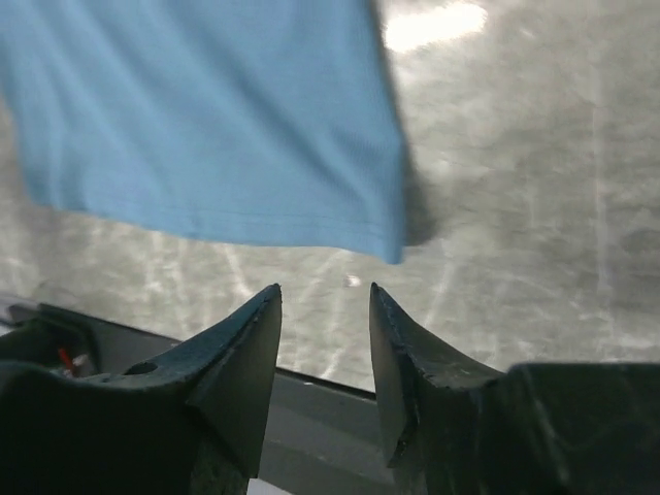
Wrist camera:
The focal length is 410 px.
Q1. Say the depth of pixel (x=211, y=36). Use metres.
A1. 0.209

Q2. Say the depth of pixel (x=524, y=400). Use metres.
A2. 0.032

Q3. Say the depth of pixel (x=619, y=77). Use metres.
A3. 0.132

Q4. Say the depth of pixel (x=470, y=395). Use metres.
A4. 0.042

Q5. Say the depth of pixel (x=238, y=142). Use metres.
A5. 0.226

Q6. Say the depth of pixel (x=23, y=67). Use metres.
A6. 0.311

